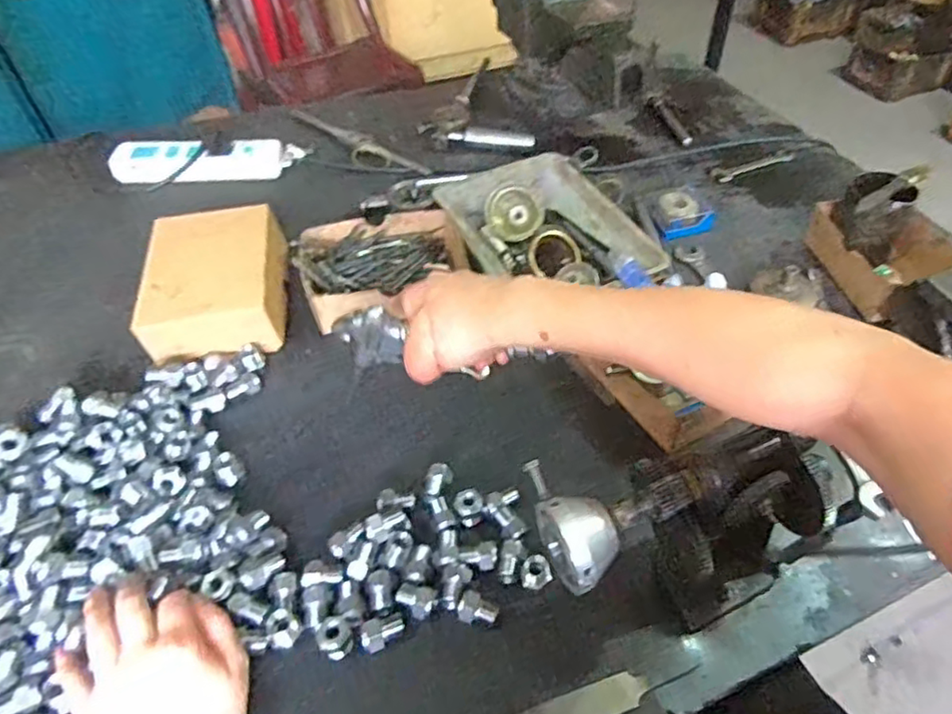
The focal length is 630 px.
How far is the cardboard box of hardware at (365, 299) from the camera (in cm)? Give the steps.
Edge pixels: (304, 294), (454, 224)
Physical size ≈ 18.5 cm
Apparent size = sqrt((454 - 304)^2 + (294 - 224)^2) = 166 px
Depth = focal length * physical size / apparent size = 630 * 18.5 / 166 = 70.2 cm
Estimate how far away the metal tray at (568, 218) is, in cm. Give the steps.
Edge pixels: (435, 191), (671, 273)
Physical size ≈ 28.9 cm
Apparent size = sqrt((671 - 435)^2 + (273 - 191)^2) = 250 px
Depth = focal length * physical size / apparent size = 630 * 28.9 / 250 = 72.8 cm
